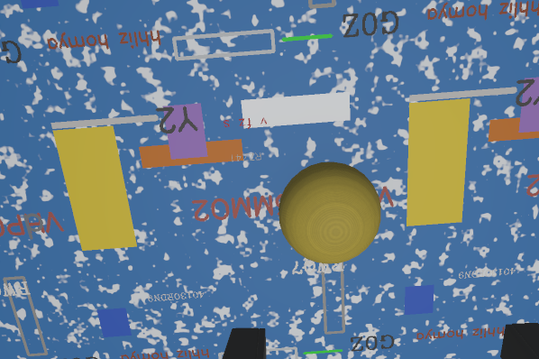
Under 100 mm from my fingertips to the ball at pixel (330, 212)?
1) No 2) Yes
2)
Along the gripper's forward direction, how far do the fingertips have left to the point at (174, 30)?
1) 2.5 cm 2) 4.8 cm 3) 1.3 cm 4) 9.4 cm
4)
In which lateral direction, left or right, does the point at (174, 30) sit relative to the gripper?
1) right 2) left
2)
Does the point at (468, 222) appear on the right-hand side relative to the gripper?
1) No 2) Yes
2)
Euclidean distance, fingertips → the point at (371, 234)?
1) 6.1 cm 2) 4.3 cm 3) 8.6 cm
1)
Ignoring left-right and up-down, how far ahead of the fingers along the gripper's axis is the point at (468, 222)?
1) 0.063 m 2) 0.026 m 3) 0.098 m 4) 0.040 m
3)
